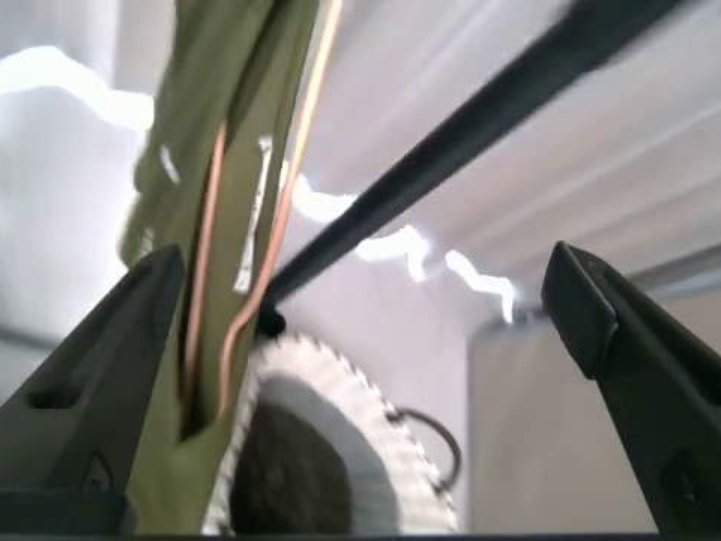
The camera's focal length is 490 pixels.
how much farther is pixel (533, 361) compared to pixel (573, 504) From the viewpoint, pixel (533, 361) is farther than pixel (573, 504) by approximately 9.3 inches.
how much farther is pixel (499, 499) compared to pixel (612, 490) From the viewpoint, pixel (499, 499) is farther than pixel (612, 490) by approximately 7.6 inches.
What is the distance between the camera and pixel (607, 438)? From where the picture was taken, pixel (607, 438) is about 44.0 inches away.
I'm checking: pixel (550, 125) further than 20 inches from the camera? Reply YES or NO. YES
What's the depth to pixel (147, 54)? In this image, the depth of pixel (147, 54) is roughly 41.1 inches.
Any idea how far pixel (147, 54) is from pixel (499, 499)? The distance of pixel (147, 54) from pixel (499, 499) is about 54.2 inches.
